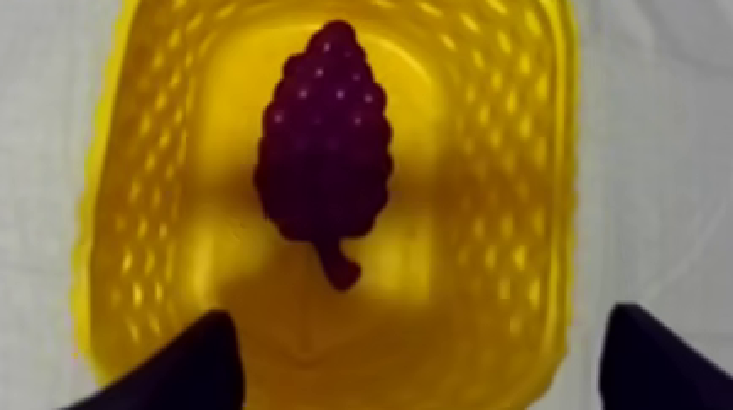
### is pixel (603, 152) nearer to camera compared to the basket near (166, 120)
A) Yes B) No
B) No

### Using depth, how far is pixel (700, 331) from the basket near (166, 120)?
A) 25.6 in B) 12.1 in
B) 12.1 in

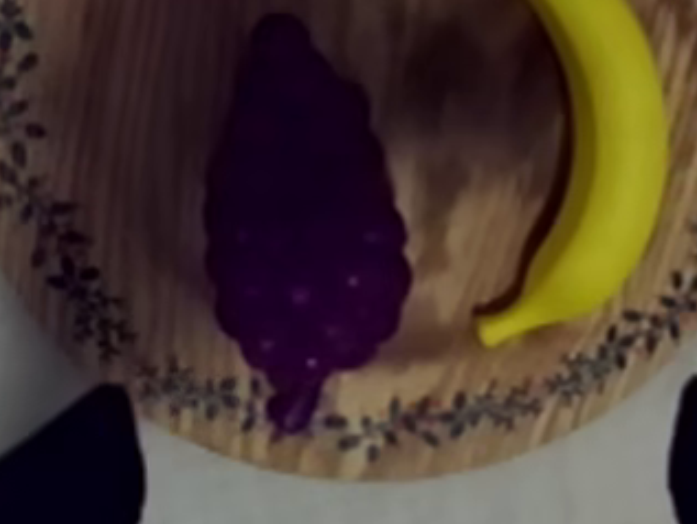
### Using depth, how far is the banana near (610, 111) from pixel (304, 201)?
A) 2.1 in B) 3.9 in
B) 3.9 in

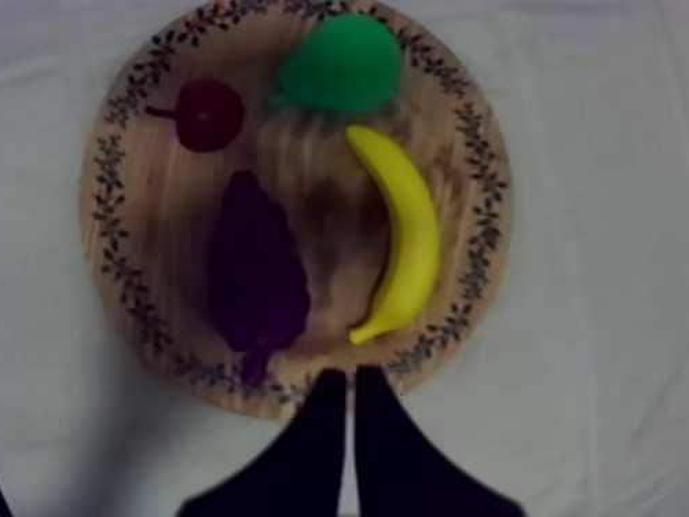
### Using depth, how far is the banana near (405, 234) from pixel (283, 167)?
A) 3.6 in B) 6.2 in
A) 3.6 in

